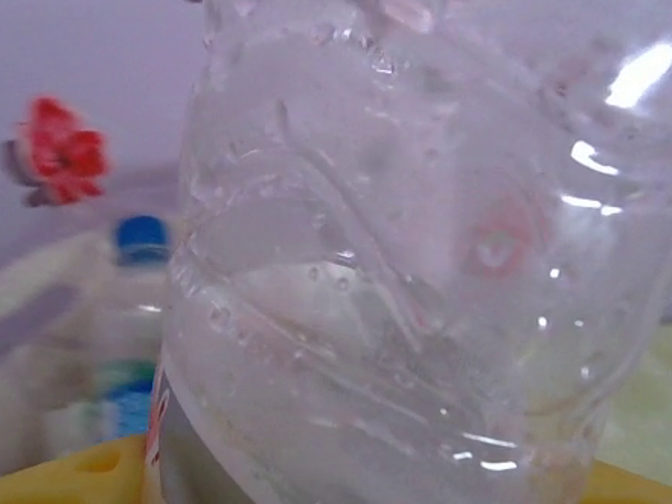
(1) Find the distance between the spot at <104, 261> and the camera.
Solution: The distance from the camera to the spot at <104, 261> is 371 mm.
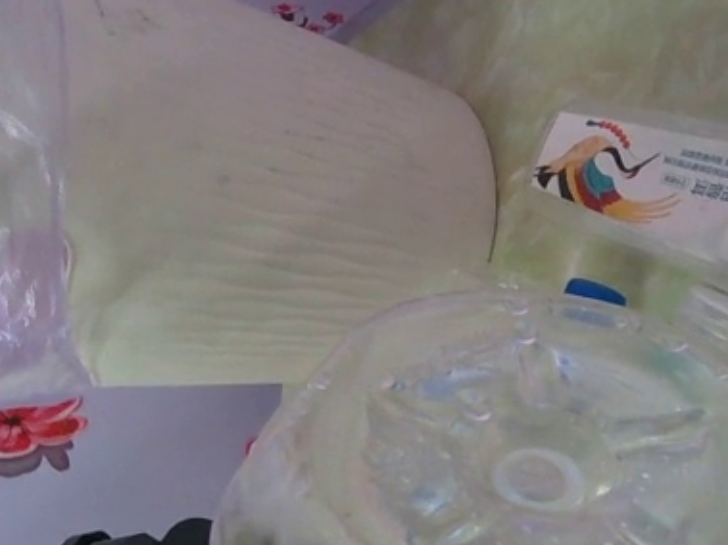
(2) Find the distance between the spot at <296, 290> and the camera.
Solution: The distance from the camera to the spot at <296, 290> is 397 mm.
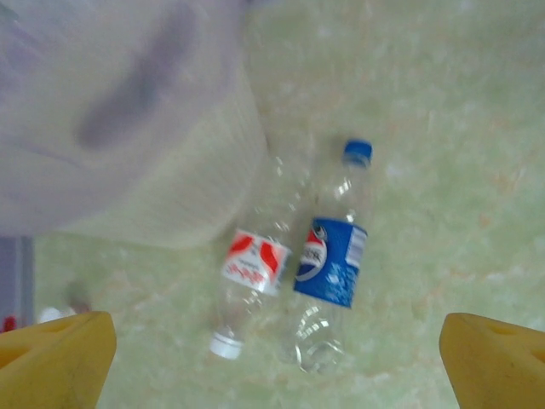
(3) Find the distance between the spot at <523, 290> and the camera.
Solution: The distance from the camera to the spot at <523, 290> is 328 mm.
